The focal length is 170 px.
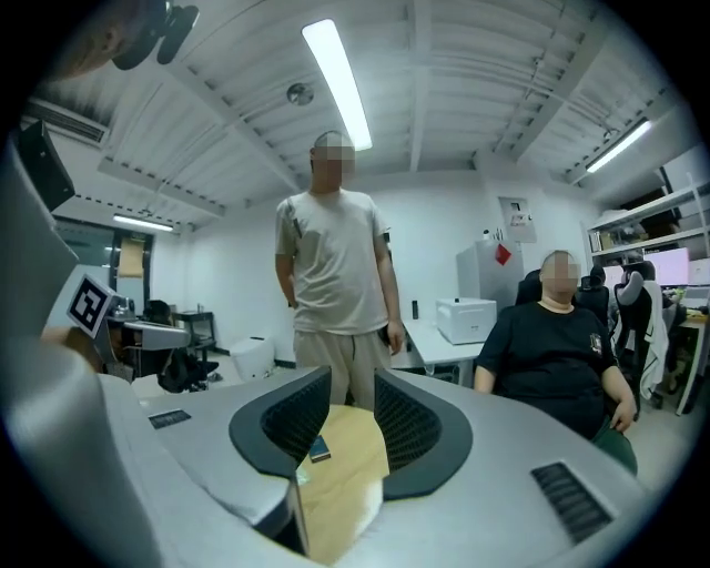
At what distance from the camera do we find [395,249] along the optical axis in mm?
2498

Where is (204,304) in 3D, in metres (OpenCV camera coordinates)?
(-3.663, 0.436, 3.476)

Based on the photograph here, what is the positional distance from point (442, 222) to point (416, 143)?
1242 mm

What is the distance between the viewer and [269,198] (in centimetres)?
323.1

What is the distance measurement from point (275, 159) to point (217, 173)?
3.883 ft

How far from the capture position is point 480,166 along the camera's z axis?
2075 millimetres

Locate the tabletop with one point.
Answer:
(346,472)

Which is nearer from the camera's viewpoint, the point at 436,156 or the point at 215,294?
the point at 436,156

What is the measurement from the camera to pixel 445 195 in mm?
2364

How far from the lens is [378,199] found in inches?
102.87

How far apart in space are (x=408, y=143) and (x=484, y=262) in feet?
7.008

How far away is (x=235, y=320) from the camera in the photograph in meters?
3.200

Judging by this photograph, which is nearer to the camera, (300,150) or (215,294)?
(300,150)

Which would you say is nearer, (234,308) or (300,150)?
(300,150)

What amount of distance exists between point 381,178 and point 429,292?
2119 millimetres

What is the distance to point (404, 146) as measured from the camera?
2182 millimetres

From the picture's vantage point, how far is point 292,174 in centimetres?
269.9

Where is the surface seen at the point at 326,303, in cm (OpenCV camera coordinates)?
(-10.1, 7.2, 73.5)
